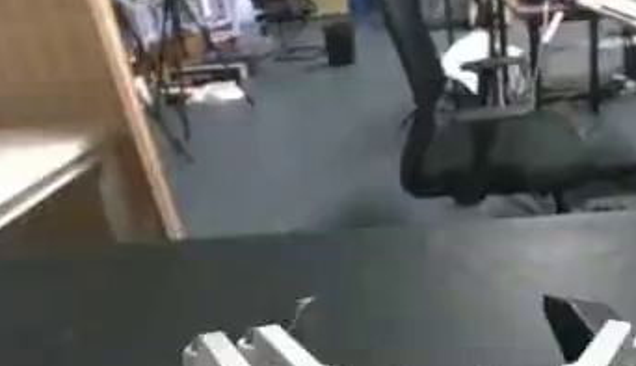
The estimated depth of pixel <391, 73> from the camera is 4.87 m.
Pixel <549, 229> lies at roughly 0.61 m from the camera.
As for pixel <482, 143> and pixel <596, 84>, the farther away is pixel <596, 84>.
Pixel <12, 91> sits 1.61 m from the camera.
